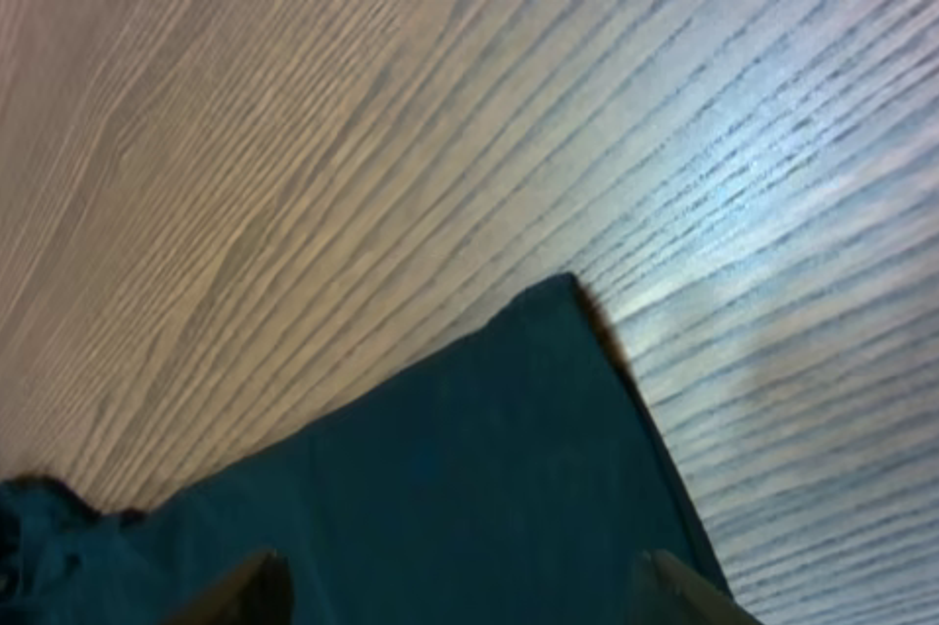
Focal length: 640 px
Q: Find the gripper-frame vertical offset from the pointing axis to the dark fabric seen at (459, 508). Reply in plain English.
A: Go 87mm down.
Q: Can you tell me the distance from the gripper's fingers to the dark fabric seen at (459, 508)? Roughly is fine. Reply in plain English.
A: I estimate 154mm.
